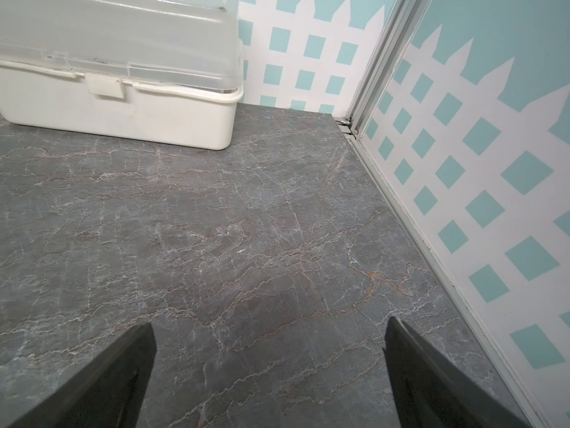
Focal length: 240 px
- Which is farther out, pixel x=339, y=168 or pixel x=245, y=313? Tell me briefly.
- Of pixel x=339, y=168 and pixel x=245, y=313, the more distant from the viewpoint is pixel x=339, y=168.
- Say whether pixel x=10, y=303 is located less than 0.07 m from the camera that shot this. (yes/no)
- no
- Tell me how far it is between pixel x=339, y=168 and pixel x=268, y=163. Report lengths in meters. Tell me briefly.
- Pixel x=339, y=168 and pixel x=268, y=163 are 0.104 m apart.
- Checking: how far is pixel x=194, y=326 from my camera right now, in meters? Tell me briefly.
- The depth of pixel x=194, y=326 is 0.170 m.
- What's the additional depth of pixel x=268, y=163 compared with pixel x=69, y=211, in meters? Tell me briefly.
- In this image, pixel x=268, y=163 is behind pixel x=69, y=211 by roughly 0.118 m.
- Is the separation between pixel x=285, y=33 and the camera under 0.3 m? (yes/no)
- no
